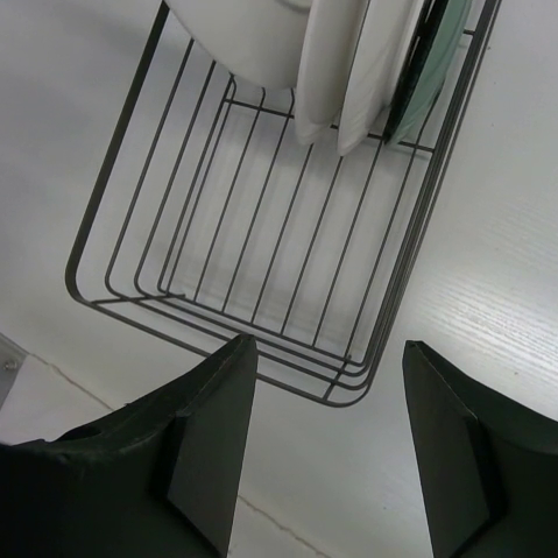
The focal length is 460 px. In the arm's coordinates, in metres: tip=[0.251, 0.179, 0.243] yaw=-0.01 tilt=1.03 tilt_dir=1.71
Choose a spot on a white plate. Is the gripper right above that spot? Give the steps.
White plate: pixel (391, 19)
Going straight down, the gripper lands at: (399, 353)
Error right in the image ≈ 0.017 m
Error up in the image ≈ 0.184 m
Image right, in the arm's axes = (cos(yaw), sin(yaw)) = (cos(-0.01), sin(-0.01)) = (1.000, -0.010)
Image up, in the arm's axes = (-sin(yaw), cos(yaw)) = (0.010, 1.000)
Move = error right × image right + error up × image up = 0.017 × (1.000, -0.010) + 0.184 × (0.010, 1.000) = (0.019, 0.184) m
New position = tip + move = (0.251, 0.179) + (0.019, 0.184) = (0.270, 0.363) m
Length of the move = √(0.019² + 0.184²) = 0.185 m
Lined up (within 0.02 m)? 0.185 ≥ 0.02, so no
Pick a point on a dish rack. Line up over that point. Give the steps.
Dish rack: pixel (224, 231)
Going straight down, the gripper lands at: (399, 353)
Error right in the image ≈ -0.162 m
Error up in the image ≈ 0.117 m
Image right, in the arm's axes = (cos(yaw), sin(yaw)) = (cos(-0.01), sin(-0.01)) = (1.000, -0.010)
Image up, in the arm's axes = (-sin(yaw), cos(yaw)) = (0.010, 1.000)
Move = error right × image right + error up × image up = -0.162 × (1.000, -0.010) + 0.117 × (0.010, 1.000) = (-0.161, 0.119) m
New position = tip + move = (0.251, 0.179) + (-0.161, 0.119) = (0.090, 0.298) m
Length of the move = √((-0.161)² + 0.119²) = 0.200 m
Lined up to begin with (within 0.02 m)? 0.200 ≥ 0.02, so no
